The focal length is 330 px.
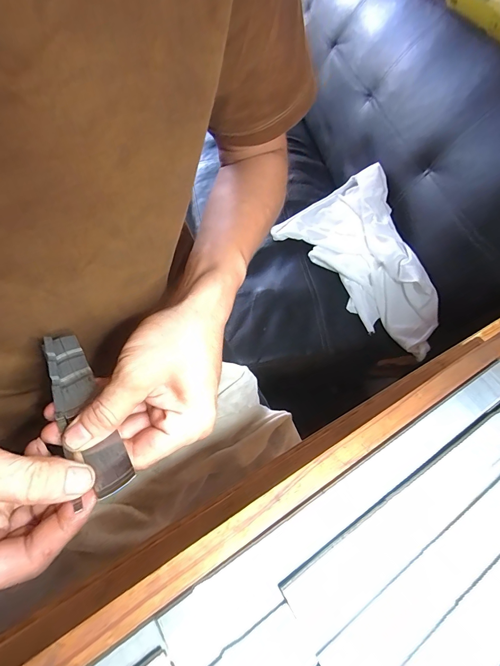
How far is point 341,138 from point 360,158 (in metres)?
0.18

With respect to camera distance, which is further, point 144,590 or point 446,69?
point 446,69

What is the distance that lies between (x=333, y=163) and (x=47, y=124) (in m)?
1.09

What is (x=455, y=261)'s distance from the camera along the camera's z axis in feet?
2.35

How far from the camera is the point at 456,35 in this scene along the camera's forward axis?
79.6 centimetres

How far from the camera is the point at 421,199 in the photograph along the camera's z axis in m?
0.80

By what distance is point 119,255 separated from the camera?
27.4 centimetres

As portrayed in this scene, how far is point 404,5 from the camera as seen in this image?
957 millimetres

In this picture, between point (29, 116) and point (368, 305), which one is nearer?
point (29, 116)

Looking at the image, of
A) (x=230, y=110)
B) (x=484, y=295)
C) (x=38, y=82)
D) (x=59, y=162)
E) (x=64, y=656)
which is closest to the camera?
(x=64, y=656)

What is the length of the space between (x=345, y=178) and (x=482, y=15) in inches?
16.90

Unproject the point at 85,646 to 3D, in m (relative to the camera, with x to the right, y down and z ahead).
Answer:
(-0.059, 0.112, 0.118)

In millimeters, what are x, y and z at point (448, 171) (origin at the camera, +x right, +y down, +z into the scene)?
(443, -360, 736)

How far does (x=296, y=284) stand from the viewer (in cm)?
78.5

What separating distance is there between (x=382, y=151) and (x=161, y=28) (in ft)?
2.85

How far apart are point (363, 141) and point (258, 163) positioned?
79.9 cm

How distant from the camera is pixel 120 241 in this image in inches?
10.52

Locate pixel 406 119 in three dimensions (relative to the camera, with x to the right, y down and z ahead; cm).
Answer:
(40.6, -55.3, 85.8)

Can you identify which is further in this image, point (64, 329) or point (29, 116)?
point (64, 329)

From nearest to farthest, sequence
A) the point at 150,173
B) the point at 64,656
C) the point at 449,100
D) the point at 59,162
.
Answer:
the point at 64,656 → the point at 59,162 → the point at 150,173 → the point at 449,100

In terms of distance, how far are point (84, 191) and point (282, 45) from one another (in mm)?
187

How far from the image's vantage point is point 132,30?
0.17 m

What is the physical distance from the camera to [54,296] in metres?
0.28
